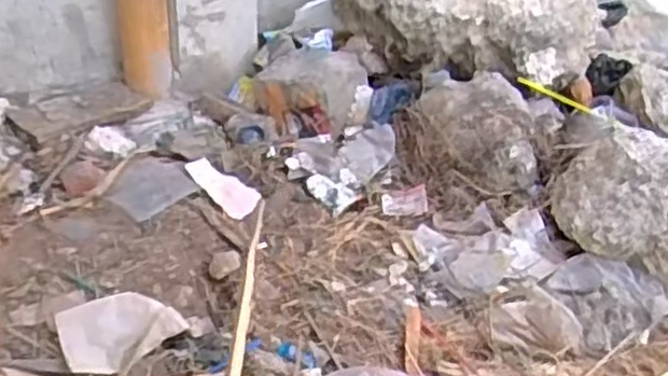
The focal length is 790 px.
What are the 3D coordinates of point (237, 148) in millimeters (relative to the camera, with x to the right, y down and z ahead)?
(-159, -65, 1322)

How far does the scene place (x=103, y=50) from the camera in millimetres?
1403

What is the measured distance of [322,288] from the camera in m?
1.09

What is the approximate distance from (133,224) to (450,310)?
480mm

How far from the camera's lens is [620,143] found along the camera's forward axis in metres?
1.16

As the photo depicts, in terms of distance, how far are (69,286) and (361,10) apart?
0.71 m

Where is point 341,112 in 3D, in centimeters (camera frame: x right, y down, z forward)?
(1.3, -13.3, 140.3)

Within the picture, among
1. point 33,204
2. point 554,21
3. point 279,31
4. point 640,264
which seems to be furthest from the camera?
point 279,31

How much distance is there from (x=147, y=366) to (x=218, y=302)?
0.492ft

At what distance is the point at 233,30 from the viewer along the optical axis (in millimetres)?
1470

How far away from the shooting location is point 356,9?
145.6cm

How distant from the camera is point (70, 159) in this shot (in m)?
1.26

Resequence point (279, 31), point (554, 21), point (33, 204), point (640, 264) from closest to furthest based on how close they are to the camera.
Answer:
point (640, 264), point (33, 204), point (554, 21), point (279, 31)

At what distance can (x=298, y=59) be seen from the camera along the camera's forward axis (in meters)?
1.47

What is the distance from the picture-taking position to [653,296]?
3.401 ft

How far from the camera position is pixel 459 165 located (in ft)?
4.12

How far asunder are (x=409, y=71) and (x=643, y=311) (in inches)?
23.41

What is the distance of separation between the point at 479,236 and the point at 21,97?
0.81 m

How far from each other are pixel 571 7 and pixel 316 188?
542 mm

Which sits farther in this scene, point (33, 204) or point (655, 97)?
point (655, 97)

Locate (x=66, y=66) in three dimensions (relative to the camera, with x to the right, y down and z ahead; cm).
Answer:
(-46.0, -20.9, 139.3)

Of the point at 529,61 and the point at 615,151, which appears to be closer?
the point at 615,151
